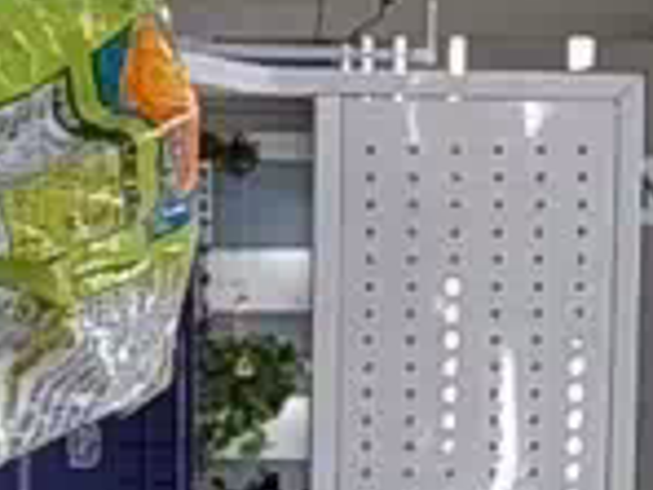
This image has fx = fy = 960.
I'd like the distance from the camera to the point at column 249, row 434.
roughly 358.3 in
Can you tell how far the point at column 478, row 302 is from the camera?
roughly 23.1 in
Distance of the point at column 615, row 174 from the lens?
roughly 23.3 in
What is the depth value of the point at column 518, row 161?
roughly 23.0 in
